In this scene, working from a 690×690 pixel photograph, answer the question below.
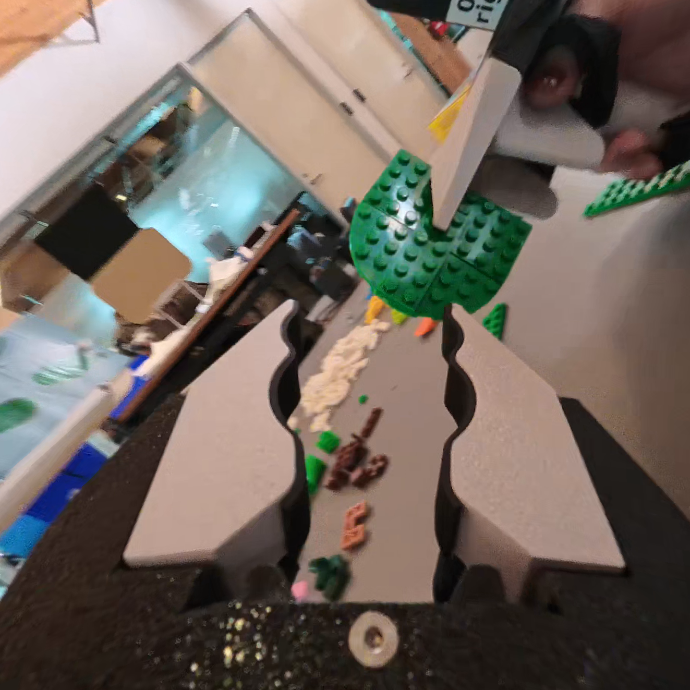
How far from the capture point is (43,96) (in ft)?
11.403

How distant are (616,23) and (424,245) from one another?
5.35 inches

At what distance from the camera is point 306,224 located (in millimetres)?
4426

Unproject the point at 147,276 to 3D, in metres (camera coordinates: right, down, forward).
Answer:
(-0.761, -0.264, 1.686)

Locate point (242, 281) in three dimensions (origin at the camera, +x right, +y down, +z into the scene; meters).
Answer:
(-0.420, -0.263, 1.779)

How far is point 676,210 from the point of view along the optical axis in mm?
201

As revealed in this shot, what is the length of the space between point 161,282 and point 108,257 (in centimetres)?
19.5

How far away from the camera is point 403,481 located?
23.2 cm

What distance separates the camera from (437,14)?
0.753ft

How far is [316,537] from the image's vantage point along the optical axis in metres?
0.265

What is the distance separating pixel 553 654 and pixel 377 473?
0.692 feet

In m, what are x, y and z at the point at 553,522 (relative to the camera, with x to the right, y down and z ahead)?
(0.033, 0.028, 0.065)

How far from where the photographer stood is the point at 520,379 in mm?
95

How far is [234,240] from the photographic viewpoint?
408.3 centimetres

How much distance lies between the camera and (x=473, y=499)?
6.9cm

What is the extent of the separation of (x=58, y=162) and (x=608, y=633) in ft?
14.476
